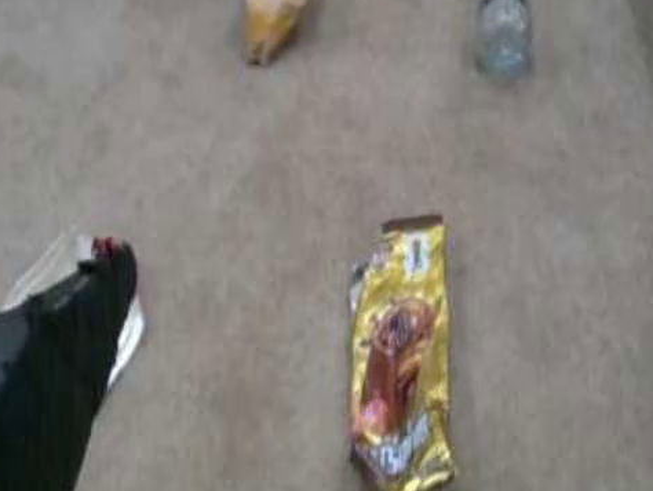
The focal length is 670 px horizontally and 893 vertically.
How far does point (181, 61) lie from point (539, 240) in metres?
0.424

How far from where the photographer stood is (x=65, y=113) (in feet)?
2.302

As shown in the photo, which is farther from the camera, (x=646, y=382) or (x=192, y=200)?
(x=192, y=200)

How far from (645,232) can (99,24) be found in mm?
632

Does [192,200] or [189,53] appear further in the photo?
[189,53]

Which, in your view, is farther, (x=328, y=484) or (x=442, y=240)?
(x=442, y=240)

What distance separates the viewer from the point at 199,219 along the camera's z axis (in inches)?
23.00

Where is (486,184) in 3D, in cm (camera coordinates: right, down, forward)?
(14.5, -4.1, 59.4)

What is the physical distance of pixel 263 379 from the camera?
18.52 inches

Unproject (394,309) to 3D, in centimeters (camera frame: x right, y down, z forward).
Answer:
(5.0, 3.5, 48.1)

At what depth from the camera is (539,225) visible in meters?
0.556

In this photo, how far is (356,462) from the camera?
416 mm

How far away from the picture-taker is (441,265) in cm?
49.9

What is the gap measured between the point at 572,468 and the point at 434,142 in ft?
0.956

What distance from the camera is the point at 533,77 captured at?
70.3 centimetres

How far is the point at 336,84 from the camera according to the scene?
2.324 feet

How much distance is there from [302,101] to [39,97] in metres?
0.280

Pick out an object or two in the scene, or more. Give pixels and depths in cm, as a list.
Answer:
- yellow-brown snack wrapper (401,359): 45.6 cm
- carpet (590,231): 54.8 cm
